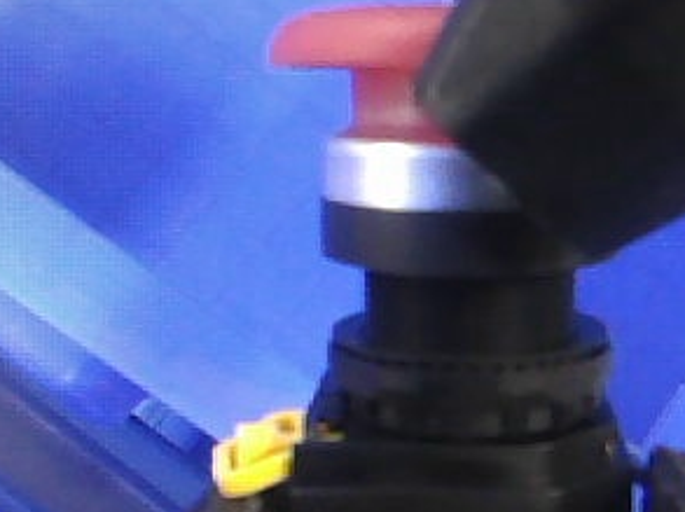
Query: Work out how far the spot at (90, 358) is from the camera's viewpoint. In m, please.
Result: About 0.188 m
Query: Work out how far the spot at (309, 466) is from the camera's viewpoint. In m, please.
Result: About 0.108 m
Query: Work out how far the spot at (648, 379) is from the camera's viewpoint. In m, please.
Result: About 0.332 m
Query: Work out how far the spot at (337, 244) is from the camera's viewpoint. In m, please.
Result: About 0.107 m
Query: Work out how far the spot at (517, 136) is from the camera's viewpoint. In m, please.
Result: About 0.086 m
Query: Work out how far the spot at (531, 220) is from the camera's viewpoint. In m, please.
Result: About 0.100 m
